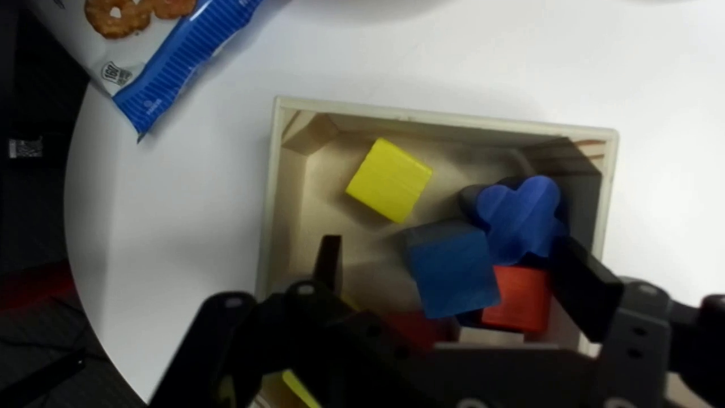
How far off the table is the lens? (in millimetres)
221
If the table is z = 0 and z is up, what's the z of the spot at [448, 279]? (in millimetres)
63
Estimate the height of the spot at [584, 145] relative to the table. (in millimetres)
60
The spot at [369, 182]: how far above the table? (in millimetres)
32
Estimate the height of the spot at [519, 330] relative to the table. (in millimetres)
35
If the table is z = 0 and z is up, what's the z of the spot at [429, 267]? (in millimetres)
63
